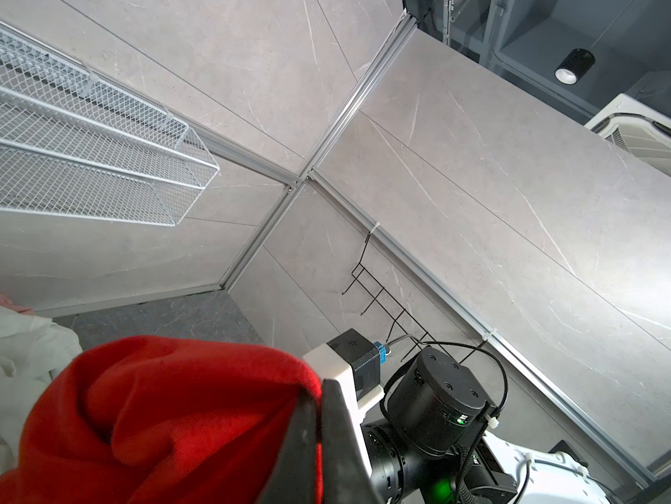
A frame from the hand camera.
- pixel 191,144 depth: 46.4 centimetres.
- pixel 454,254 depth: 73.3 centimetres.
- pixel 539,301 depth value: 67.1 centimetres.
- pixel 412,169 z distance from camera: 77.0 centimetres.
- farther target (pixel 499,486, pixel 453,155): Pixel 453,155.
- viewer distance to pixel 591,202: 64.0 centimetres.
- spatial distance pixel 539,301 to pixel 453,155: 37.8 centimetres.
